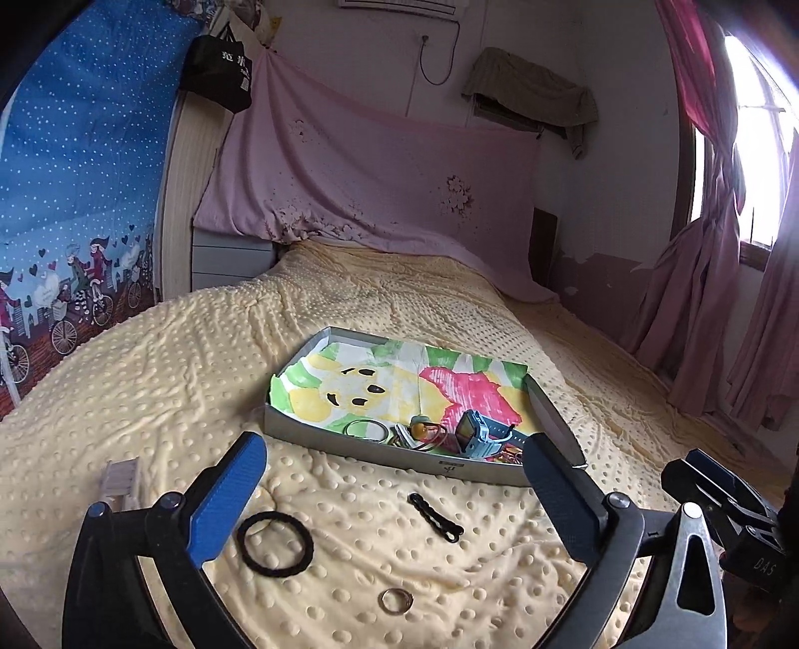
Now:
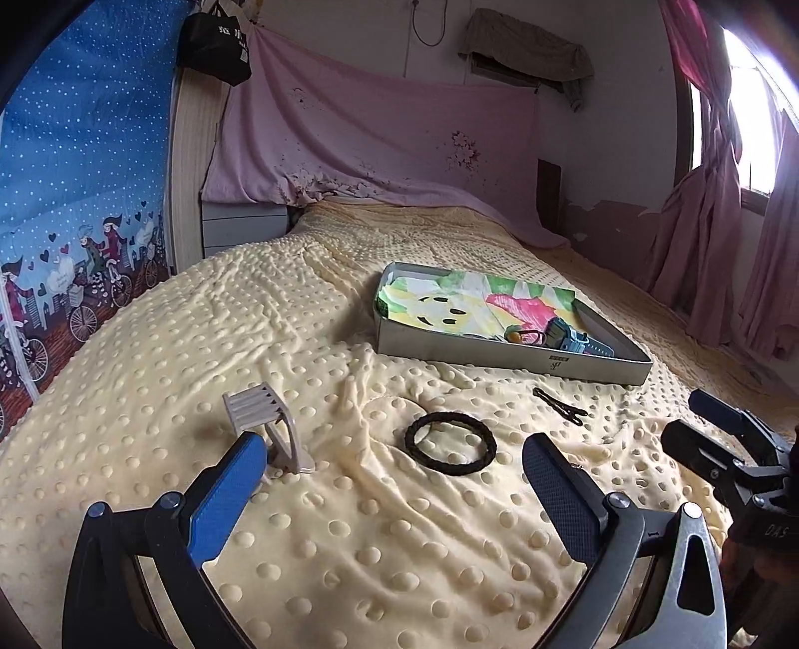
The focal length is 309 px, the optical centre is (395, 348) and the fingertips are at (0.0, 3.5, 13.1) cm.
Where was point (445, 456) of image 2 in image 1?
[262, 555]
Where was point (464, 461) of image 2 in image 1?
[274, 565]
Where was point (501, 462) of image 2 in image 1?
[313, 575]
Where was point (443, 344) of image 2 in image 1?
[318, 439]
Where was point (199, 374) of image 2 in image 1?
[112, 431]
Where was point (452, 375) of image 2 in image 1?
[320, 471]
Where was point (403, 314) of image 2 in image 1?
[313, 390]
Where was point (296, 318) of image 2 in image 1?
[210, 384]
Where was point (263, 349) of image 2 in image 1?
[168, 415]
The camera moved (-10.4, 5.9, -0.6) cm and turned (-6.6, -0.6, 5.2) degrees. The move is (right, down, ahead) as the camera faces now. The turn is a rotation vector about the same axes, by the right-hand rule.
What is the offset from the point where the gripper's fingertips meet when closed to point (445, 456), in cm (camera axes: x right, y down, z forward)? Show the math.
Match in image 1: (262, 555)
Lens distortion: too large to triangulate
Depth by eye ≈ 17.5 cm
Right of the camera ≈ 3.0 cm
Down from the camera ≈ 6.5 cm
From the fingertips = (right, down, depth) − fingertips = (3.0, 6.5, 17.5) − (0.0, 3.5, 13.1) = (3.0, 3.0, 4.4) cm
If I closed now, would that point be between the fingertips? no
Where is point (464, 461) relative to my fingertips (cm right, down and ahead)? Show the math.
Match in image 1: (274, 565)
Lens distortion: too large to triangulate
Depth by eye ≈ 17.0 cm
Right of the camera ≈ 4.1 cm
Down from the camera ≈ 6.7 cm
From the fingertips = (right, down, depth) − fingertips = (4.1, 6.7, 17.0) − (0.0, 3.5, 13.1) = (4.1, 3.2, 3.9) cm
If I closed now, would that point be between the fingertips? no
